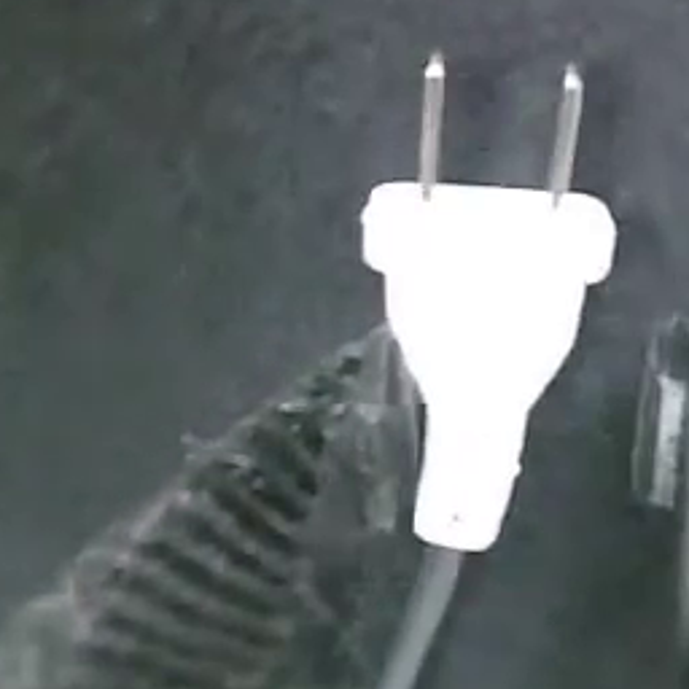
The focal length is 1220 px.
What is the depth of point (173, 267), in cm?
12.6
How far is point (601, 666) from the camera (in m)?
0.14
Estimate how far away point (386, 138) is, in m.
0.12
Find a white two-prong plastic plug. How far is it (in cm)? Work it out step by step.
Pixel: (485, 270)
Endpoints: (365, 249), (574, 336)
Span in pixels = √((574 - 365)² + (336 - 249)²) = 226 px
Physical span ≈ 2.2 cm
Distance = focal length × physical span / span in pixels = 1220 × 2.2 / 226 = 11.9 cm
